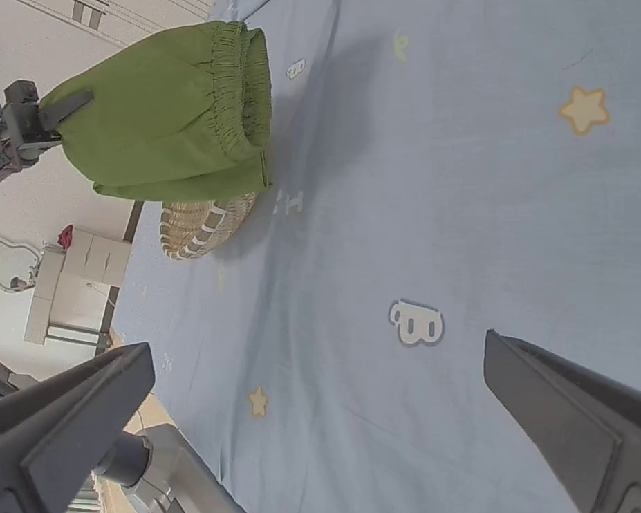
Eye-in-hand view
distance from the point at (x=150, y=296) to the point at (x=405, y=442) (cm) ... 73
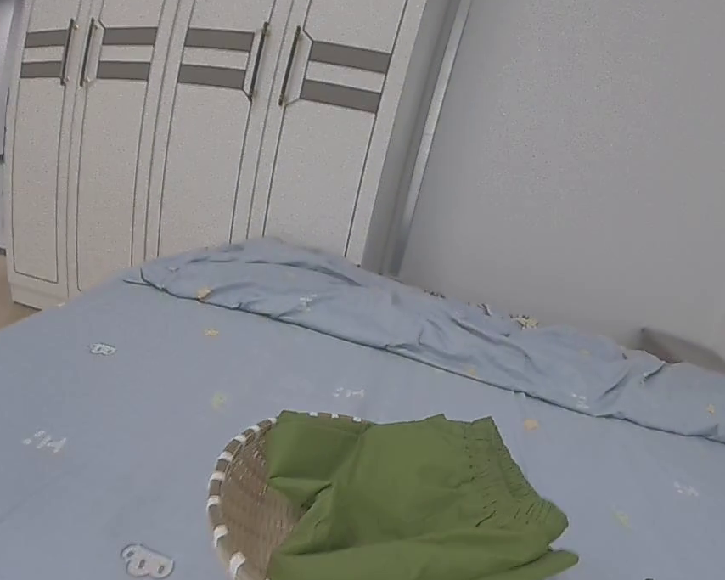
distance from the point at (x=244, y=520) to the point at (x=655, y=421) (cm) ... 87
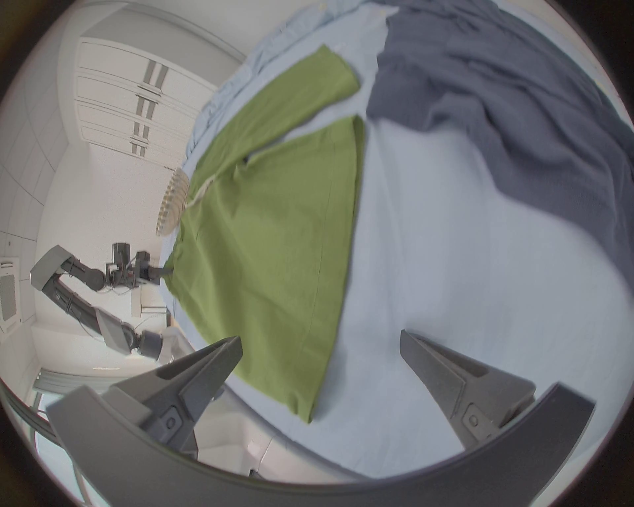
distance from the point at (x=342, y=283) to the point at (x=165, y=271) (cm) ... 46
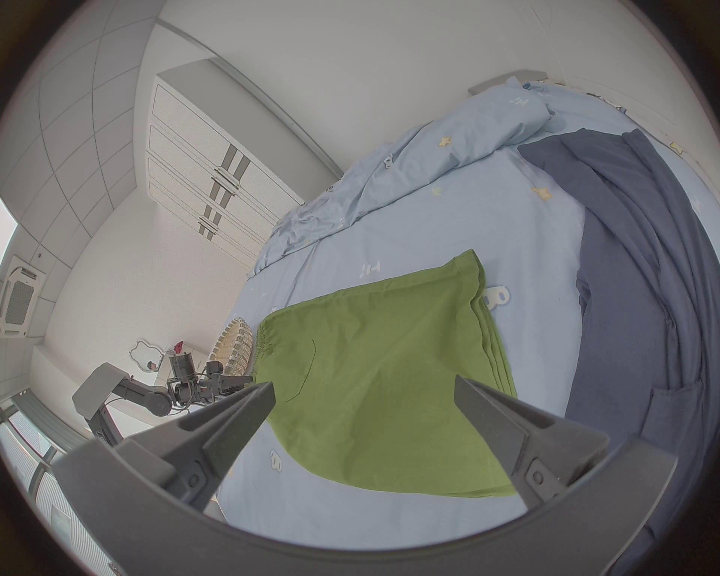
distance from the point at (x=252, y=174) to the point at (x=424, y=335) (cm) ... 147
